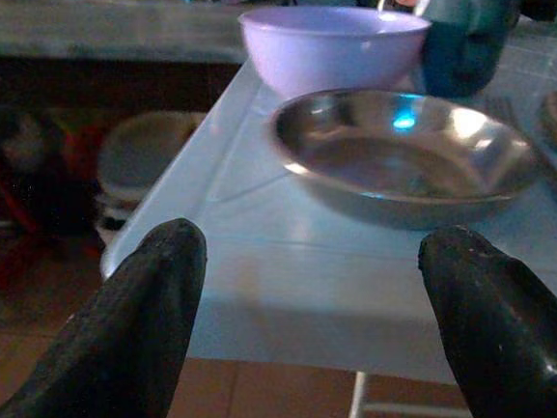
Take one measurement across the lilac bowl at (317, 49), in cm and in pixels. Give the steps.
Physical span ~ 12.4 cm
Edges: (248, 56), (423, 40)
Span in the image = sqrt((423 - 248)**2 + (56 - 40)**2) = 176 px
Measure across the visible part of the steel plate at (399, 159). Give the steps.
Physical span ~ 12.1 cm
Edges: (275, 143), (535, 177)
Span in the image = sqrt((535 - 275)**2 + (177 - 143)**2) = 262 px
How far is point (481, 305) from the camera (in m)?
0.071
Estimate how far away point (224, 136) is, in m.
0.265
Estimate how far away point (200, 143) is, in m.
0.256
